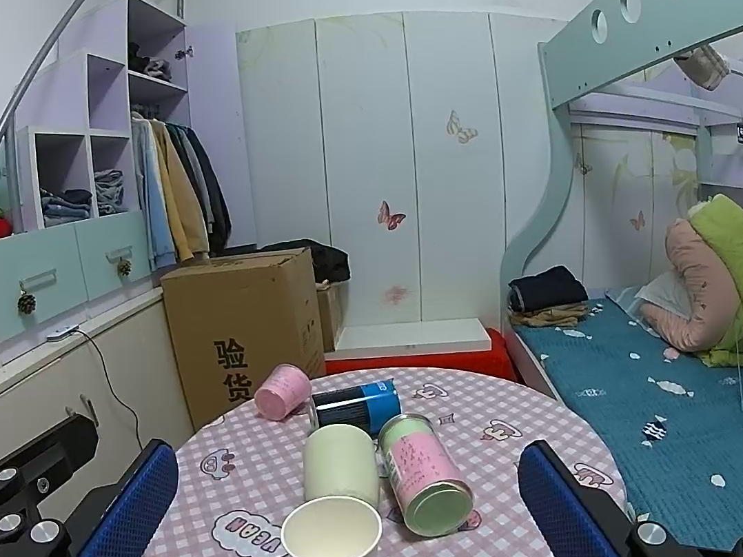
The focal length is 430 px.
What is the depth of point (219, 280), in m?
1.26
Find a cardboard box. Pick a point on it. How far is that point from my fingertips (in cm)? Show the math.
Where the fingertips would meet: pixel (348, 442), depth: about 12.9 cm
Cardboard box: pixel (328, 291), depth: about 169.3 cm
Forward = object depth - fingertip depth = 169.3 - 12.9 = 156.4 cm
Right of the fingertips: about -6.6 cm
Down from the fingertips: about -16.8 cm
Total distance = sqrt(forward^2 + right^2 + down^2) = sqrt(156.4^2 + (-6.6)^2 + (-16.8)^2) = 157.4 cm
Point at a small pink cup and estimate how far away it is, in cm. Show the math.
Pixel: (285, 388)
Opposite edges: (258, 411), (304, 372)
Size in the image = sqrt((304 - 258)^2 + (411 - 372)^2) = 60 px
Physical size: about 9.1 cm
Depth = focal length * physical size / size in the image = 430 * 9.1 / 60 = 65.2 cm
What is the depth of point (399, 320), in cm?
199.8
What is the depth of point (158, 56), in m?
1.61
